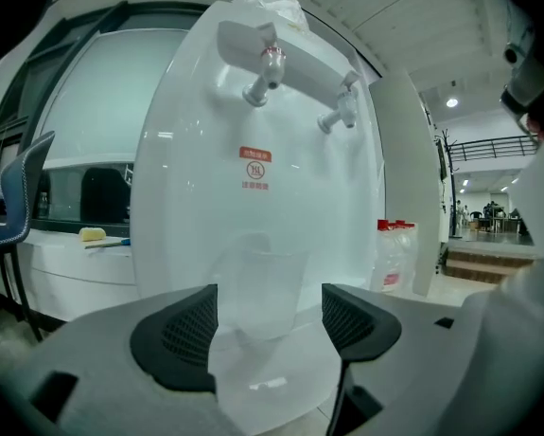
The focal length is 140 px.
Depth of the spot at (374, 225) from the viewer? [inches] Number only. 7.3
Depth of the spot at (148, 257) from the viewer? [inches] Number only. 3.1
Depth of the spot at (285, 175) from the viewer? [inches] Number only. 5.1
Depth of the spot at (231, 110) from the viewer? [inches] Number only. 4.1
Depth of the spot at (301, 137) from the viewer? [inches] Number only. 6.3
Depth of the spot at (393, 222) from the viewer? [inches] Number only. 35.1
